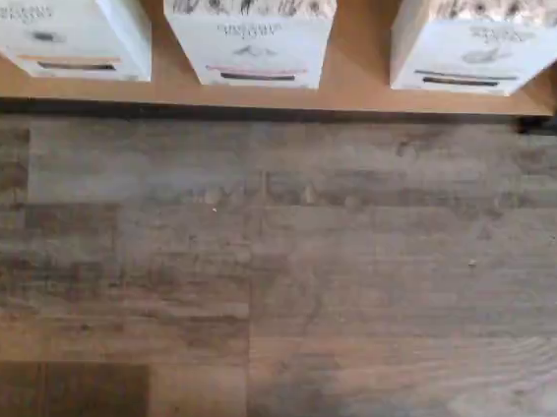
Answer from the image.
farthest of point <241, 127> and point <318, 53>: Point <241, 127>
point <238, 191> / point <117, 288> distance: 0.17 meters
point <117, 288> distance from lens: 0.66 meters
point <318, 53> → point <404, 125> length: 0.21 meters
